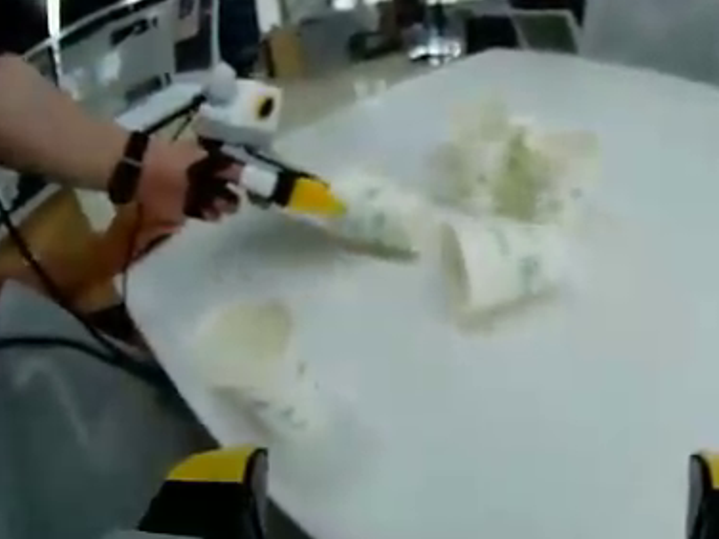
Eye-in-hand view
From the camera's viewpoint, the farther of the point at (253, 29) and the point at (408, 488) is the point at (253, 29).
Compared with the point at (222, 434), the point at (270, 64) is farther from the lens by 453 cm.
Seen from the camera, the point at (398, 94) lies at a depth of 83 cm.
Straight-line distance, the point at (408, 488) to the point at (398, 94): 80 cm.
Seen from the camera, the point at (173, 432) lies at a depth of 29 cm.
